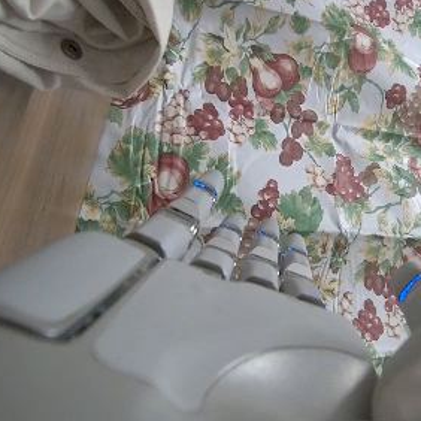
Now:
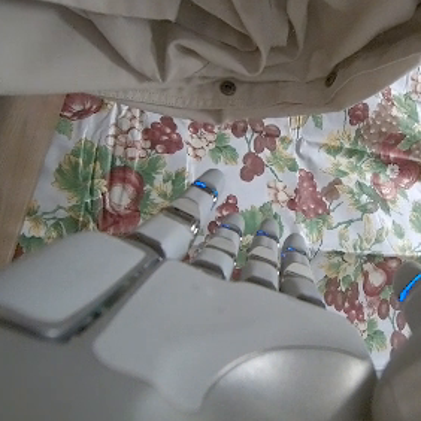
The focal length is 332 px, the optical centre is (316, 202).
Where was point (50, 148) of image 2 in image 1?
[102, 136]
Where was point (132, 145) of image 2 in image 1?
[177, 132]
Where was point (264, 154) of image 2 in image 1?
[302, 139]
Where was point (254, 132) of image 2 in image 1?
[292, 117]
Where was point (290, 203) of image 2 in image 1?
[328, 188]
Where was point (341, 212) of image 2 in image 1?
[379, 197]
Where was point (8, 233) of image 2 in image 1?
[69, 217]
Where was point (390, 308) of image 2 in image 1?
out of view
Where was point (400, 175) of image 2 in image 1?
out of view
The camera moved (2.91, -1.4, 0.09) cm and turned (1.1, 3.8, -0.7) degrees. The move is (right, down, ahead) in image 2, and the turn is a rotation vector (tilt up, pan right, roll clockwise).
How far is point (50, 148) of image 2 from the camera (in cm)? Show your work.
Same point in image 1: (102, 136)
Lens distortion: small, but non-square pixels can throw off triangulation
Depth by eye ≈ 45.2 cm
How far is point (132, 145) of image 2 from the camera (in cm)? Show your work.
Same point in image 1: (177, 132)
Lens distortion: small, but non-square pixels can throw off triangulation
Depth by eye ≈ 49.1 cm
